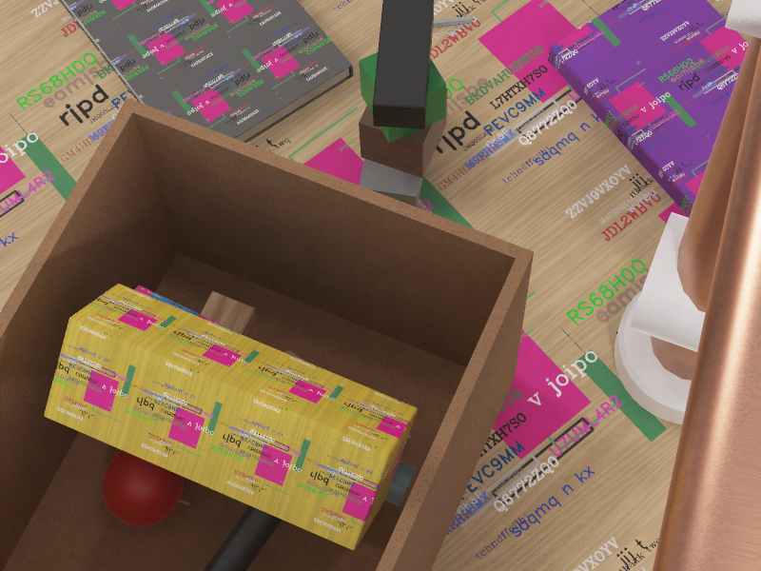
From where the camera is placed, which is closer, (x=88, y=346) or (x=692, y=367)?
(x=88, y=346)

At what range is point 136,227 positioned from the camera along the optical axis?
1.15 m

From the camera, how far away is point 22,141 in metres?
1.31

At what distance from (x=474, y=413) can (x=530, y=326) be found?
8.34 inches

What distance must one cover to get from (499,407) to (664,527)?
0.44 metres

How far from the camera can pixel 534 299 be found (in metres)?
1.24

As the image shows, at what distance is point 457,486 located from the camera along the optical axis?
3.623ft

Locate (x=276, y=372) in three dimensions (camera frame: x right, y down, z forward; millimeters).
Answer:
(-65, 54, 972)

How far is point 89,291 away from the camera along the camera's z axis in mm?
1112

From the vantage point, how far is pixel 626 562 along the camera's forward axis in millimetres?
1148

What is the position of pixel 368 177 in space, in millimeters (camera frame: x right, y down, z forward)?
(-10, -88, 1260)

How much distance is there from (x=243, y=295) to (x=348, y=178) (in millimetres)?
136

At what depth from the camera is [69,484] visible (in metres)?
1.18

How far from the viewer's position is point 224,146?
1052 millimetres

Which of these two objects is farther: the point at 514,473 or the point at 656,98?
the point at 656,98

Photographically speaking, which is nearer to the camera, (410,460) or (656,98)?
(410,460)

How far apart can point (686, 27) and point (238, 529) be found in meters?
0.58
